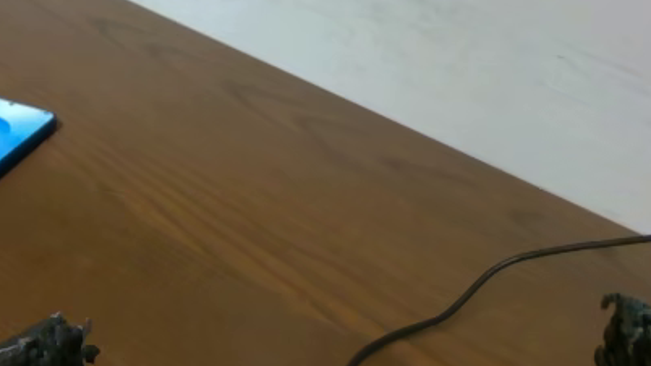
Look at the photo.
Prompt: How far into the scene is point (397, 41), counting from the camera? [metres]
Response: 0.602 m

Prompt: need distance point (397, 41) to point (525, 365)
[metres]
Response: 0.383 m

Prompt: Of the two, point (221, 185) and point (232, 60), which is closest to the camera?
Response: point (221, 185)

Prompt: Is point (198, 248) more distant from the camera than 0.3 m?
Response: yes

